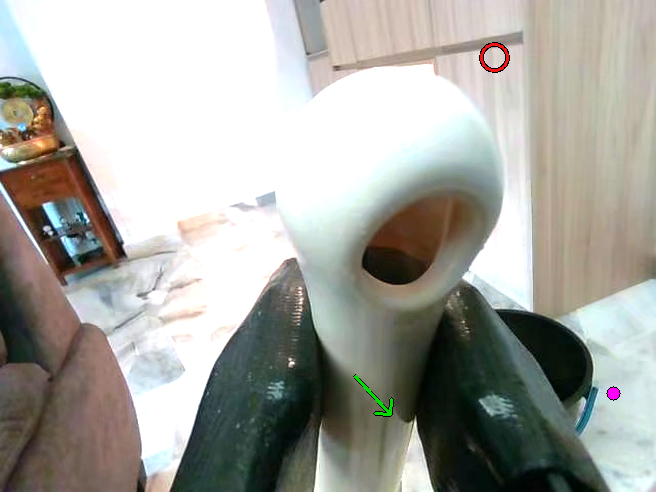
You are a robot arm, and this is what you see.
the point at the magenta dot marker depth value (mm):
989
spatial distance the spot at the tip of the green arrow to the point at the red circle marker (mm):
1138
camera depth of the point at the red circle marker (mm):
1026
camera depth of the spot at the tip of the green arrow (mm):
74
